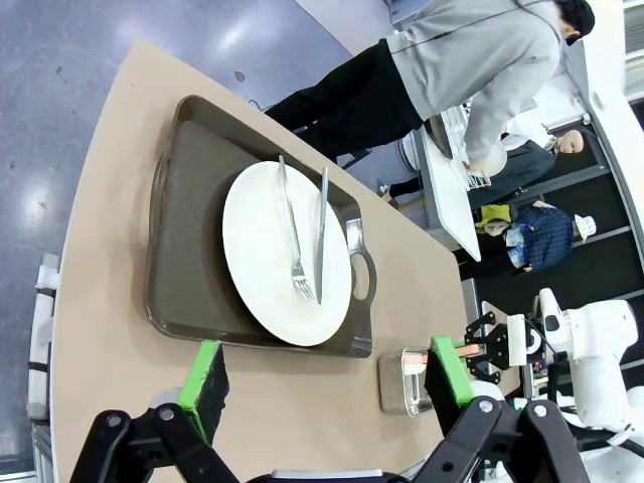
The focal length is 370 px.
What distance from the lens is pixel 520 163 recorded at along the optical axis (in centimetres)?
220.5

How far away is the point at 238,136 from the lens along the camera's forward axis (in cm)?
46.7

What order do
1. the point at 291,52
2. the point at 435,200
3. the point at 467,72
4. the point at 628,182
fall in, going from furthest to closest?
the point at 628,182 > the point at 291,52 > the point at 435,200 > the point at 467,72

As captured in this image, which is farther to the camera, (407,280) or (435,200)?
(435,200)

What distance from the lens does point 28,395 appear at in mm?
740

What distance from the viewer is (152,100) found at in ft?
1.255

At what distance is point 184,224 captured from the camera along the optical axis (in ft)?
1.242

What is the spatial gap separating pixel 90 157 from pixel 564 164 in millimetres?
5286

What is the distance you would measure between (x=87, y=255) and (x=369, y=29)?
3.545 metres

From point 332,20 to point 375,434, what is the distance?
3.367 m

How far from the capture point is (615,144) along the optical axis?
124.27 inches

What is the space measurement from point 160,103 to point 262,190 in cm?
17.6

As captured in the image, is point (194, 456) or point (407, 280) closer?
point (194, 456)

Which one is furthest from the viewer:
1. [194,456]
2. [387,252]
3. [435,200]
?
[435,200]

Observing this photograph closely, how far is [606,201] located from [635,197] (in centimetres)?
58.8

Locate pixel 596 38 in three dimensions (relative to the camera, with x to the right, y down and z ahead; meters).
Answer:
(2.801, -2.120, 2.487)

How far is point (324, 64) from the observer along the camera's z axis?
2.774 m

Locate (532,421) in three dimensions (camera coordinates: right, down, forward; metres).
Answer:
(0.063, 0.052, 0.087)

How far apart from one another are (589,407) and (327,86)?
124.1cm

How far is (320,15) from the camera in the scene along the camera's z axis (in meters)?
2.849

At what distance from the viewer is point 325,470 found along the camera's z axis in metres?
0.448

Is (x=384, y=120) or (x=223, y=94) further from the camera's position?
(x=384, y=120)

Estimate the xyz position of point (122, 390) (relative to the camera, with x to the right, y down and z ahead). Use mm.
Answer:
(-178, 129, 275)
